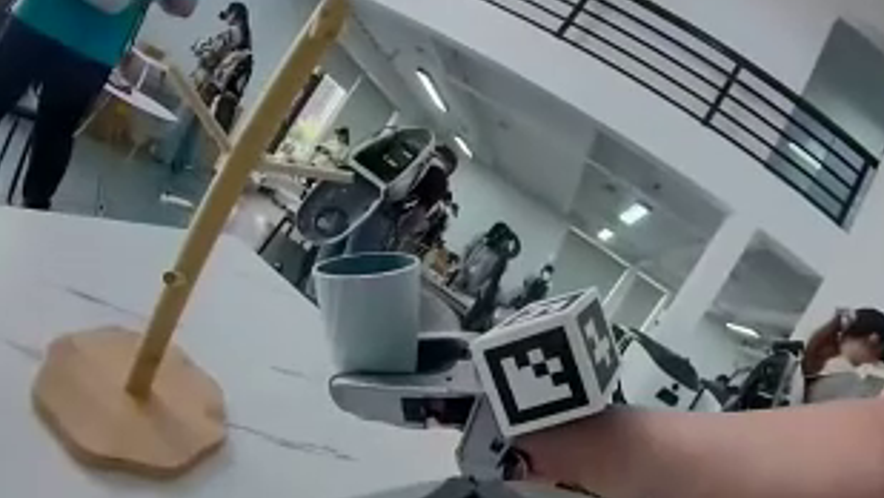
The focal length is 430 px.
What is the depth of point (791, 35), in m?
3.148
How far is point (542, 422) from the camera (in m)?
0.247
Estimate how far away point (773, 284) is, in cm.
347.3
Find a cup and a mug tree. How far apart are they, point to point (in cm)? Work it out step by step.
Cup: at (367, 307), depth ≈ 28.9 cm
Mug tree: at (167, 296), depth ≈ 26.9 cm
Difference across the image ≈ 14.5 cm
Depth difference = 28.9 - 26.9 = 2.0 cm
Distance = √(difference across the image² + depth difference²) = √(14.5² + 2.0²) = 14.6 cm
